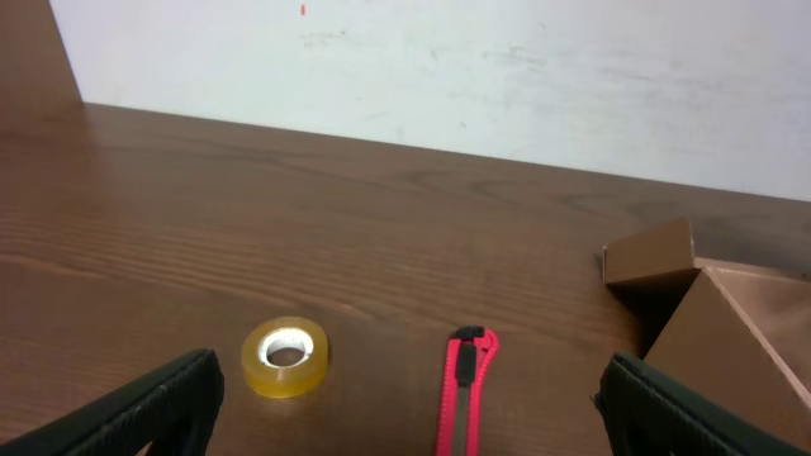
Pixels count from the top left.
The tape roll is approximately 55 millimeters in width.
From where the picture was taken, the tape roll is about 258 millimeters away.
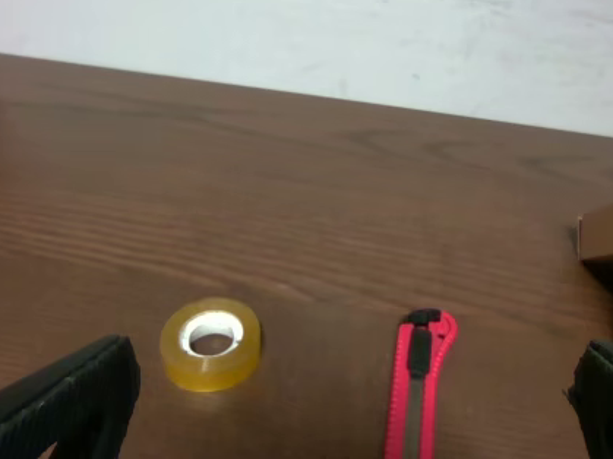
From where the picture was taken, the tape roll is about 258 millimeters away.
